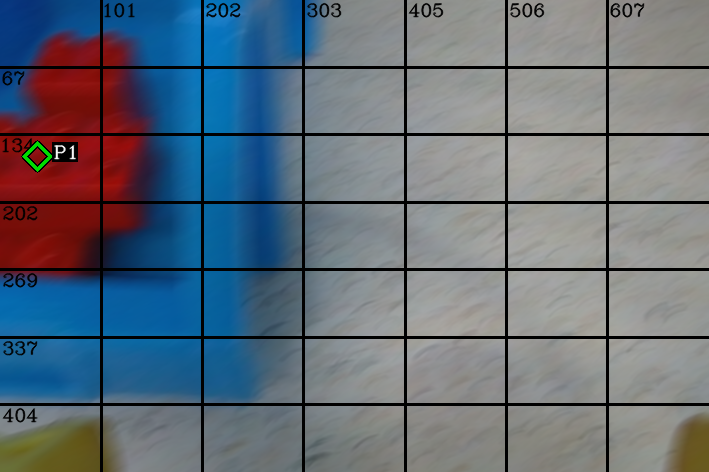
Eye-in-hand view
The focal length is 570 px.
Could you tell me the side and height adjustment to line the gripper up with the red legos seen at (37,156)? Left: 10.4cm; up: 2.1cm
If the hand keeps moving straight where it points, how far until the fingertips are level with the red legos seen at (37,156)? Approximately 9.1cm
